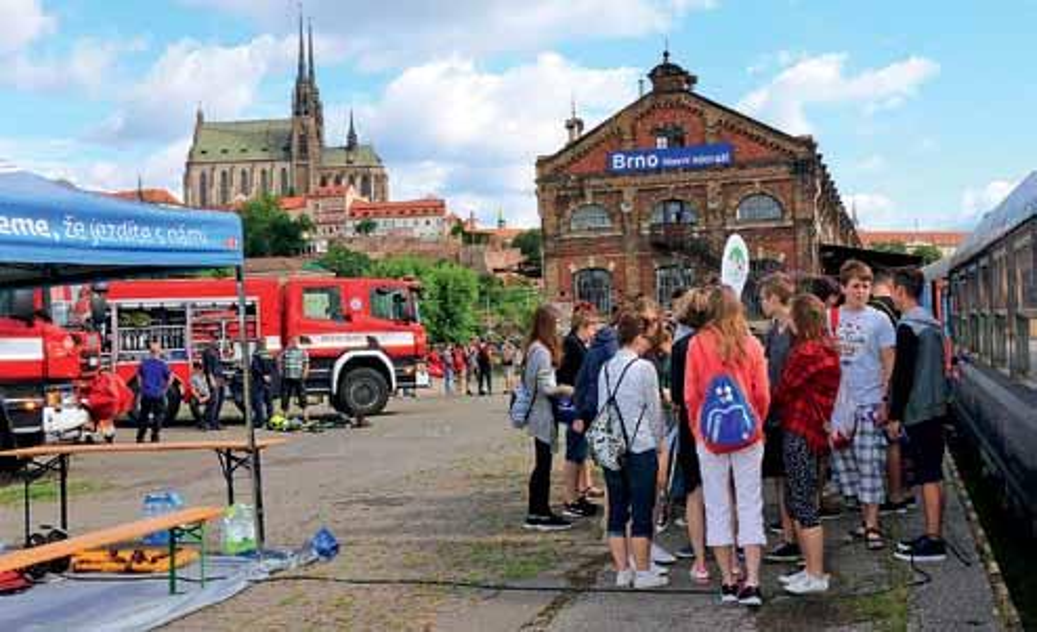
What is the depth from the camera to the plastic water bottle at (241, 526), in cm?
932.8
